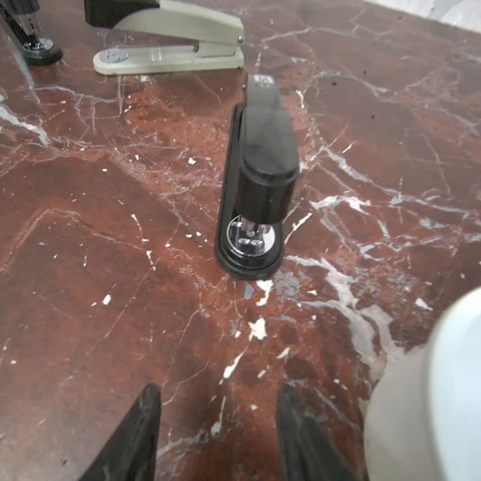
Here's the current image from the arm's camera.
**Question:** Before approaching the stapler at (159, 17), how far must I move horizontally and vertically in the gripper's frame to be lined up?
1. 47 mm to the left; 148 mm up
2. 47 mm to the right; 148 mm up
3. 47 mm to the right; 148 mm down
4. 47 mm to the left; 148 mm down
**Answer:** 1. 47 mm to the left; 148 mm up

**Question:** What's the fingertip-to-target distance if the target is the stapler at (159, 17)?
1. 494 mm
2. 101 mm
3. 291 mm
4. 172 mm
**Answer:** 3. 291 mm

